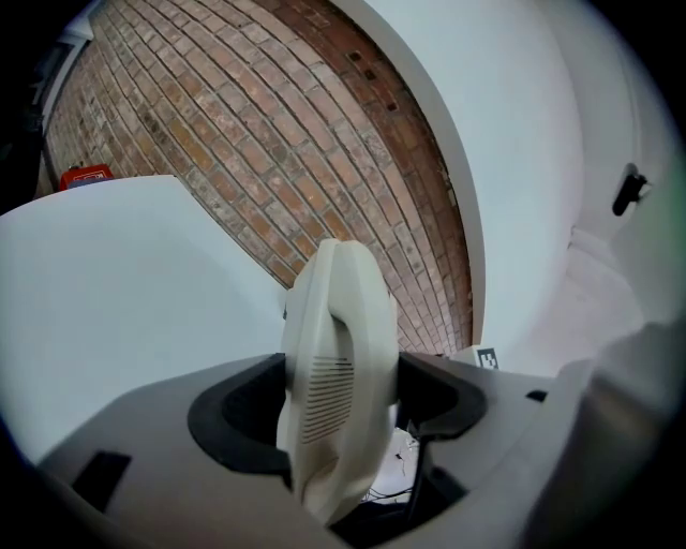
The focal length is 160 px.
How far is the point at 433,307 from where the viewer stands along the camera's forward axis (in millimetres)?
789

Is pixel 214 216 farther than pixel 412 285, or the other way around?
pixel 412 285

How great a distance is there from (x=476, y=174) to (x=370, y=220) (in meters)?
0.35

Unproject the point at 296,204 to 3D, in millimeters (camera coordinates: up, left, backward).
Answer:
(203, 134, -439)

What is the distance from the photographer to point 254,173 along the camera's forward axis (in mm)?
372

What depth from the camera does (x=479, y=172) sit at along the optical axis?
1.097 feet

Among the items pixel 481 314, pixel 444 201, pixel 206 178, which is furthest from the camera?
pixel 481 314

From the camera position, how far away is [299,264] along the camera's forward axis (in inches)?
20.92

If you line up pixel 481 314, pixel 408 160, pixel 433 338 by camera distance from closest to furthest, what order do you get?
pixel 408 160 < pixel 481 314 < pixel 433 338

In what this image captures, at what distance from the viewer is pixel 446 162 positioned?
39.5 cm

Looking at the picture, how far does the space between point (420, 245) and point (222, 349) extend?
0.69 meters

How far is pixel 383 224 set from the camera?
519 mm

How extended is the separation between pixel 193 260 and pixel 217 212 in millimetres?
185

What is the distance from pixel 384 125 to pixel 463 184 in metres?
0.30

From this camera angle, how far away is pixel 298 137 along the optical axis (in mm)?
352

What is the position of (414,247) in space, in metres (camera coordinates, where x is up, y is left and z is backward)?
(0.104, -0.273, -0.585)

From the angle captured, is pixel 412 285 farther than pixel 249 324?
Yes

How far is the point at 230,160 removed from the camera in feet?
1.11

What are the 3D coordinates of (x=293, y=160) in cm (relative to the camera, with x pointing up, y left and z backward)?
(31.1, 13.5, -37.9)

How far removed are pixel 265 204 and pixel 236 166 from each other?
0.14 meters

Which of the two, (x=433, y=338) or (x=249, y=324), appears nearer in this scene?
(x=249, y=324)

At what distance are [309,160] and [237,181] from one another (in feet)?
0.69

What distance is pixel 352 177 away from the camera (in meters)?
0.43
